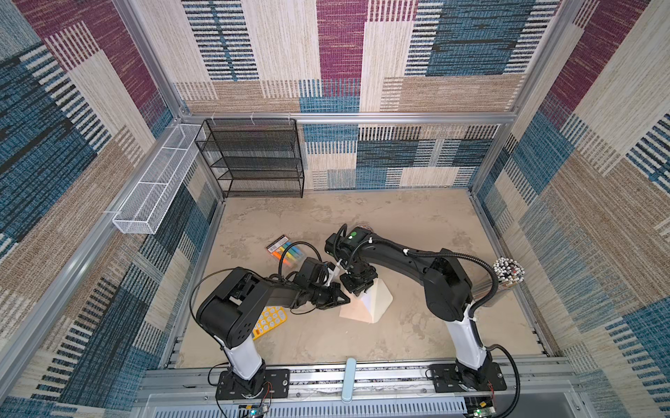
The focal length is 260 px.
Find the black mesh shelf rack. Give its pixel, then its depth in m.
(248, 157), 1.112 m
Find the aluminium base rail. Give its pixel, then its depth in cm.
(410, 384), 74.8 cm
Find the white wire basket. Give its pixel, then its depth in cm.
(142, 212), 71.1 cm
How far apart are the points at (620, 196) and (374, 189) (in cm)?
80.8
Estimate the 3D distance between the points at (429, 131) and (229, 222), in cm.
89.9
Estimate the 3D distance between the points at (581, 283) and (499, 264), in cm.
20.2
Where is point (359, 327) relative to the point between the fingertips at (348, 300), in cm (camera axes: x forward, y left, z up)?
-4.6, -3.4, -7.3
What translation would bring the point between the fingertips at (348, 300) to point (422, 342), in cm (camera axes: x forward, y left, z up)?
-7.6, -22.4, -10.7
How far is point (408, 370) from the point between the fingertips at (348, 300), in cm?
26.6
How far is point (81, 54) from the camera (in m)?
0.591
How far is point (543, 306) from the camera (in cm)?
86.5
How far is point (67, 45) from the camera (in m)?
0.560
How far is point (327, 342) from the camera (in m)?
0.830
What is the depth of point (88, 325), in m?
0.603
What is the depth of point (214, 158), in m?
1.103
